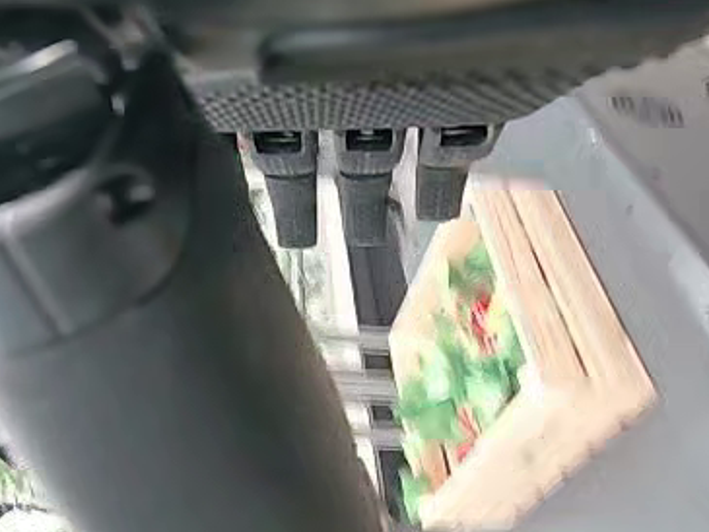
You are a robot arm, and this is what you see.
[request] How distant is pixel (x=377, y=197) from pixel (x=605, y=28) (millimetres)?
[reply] Straight line: 124 millimetres.
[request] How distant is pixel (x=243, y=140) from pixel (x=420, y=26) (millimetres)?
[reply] Straight line: 84 millimetres.
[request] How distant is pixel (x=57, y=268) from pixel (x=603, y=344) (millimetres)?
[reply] Straight line: 659 millimetres.
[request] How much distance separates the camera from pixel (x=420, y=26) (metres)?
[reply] Somewhere near 0.05 metres.
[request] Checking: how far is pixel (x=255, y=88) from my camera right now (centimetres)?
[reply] Roughly 8 centimetres from the viewpoint.
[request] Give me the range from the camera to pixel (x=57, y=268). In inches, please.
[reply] I'd say 2 inches.
